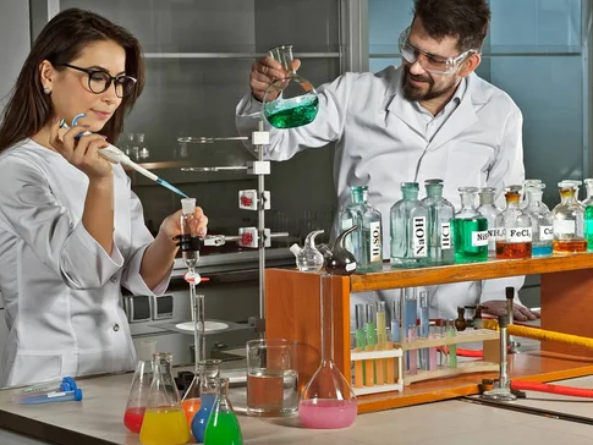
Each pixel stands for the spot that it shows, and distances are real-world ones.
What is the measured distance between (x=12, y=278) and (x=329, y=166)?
308 cm

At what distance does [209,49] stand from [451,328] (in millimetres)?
3069

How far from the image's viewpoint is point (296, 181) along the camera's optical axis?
6.75 meters

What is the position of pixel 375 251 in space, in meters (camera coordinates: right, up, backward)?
(0.15, -0.05, -3.31)

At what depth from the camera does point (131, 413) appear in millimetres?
2976

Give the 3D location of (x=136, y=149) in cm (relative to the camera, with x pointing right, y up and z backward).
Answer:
(-56, 26, -615)

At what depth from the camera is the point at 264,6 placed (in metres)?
6.59

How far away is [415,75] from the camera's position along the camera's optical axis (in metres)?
4.92

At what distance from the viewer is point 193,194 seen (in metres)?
6.38

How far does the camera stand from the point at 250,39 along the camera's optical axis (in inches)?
259

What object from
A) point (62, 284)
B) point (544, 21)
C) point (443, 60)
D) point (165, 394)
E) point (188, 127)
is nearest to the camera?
point (165, 394)

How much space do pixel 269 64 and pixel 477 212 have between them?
85 cm

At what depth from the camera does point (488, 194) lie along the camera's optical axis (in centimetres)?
358

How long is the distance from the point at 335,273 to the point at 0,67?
9.02 ft

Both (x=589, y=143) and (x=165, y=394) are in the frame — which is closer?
(x=165, y=394)

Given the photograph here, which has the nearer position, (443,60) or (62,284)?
(62,284)

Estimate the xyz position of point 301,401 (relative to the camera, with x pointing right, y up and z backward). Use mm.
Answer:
(9, -317, -3100)

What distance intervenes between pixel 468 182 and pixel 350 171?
38 cm

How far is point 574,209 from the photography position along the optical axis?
376 cm

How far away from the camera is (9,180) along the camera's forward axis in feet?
12.0

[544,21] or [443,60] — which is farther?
[544,21]

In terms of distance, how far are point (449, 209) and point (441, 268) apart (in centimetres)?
13

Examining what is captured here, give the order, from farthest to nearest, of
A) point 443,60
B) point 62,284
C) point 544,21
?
point 544,21
point 443,60
point 62,284
